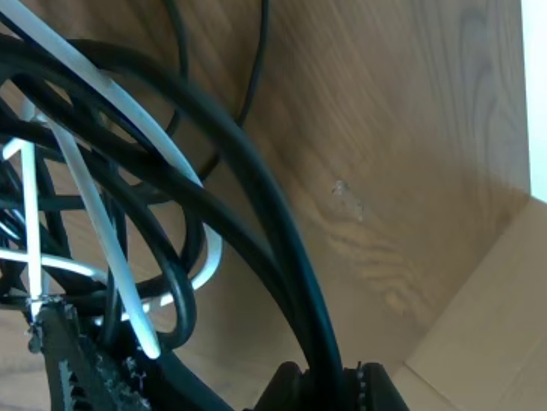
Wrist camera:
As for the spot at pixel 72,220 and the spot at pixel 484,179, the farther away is the spot at pixel 484,179.
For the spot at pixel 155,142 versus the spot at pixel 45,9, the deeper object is the spot at pixel 45,9.
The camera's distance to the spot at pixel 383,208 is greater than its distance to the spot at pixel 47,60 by 44.4 centimeters.
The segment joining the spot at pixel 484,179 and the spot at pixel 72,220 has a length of 59.9 centimeters.
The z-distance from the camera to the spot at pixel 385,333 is 75.5 centimeters.
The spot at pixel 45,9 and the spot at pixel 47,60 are 16.4 centimeters apart.
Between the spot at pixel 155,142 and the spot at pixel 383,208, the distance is 46.7 centimeters.
